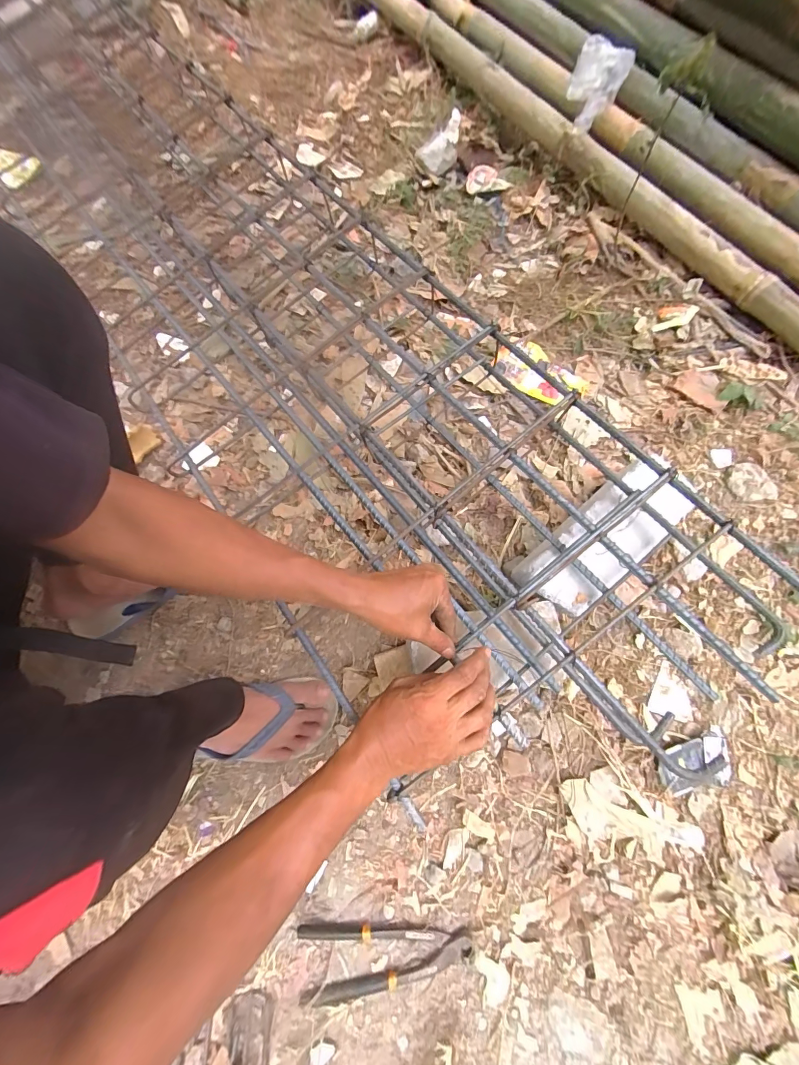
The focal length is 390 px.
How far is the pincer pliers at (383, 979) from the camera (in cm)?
47.7
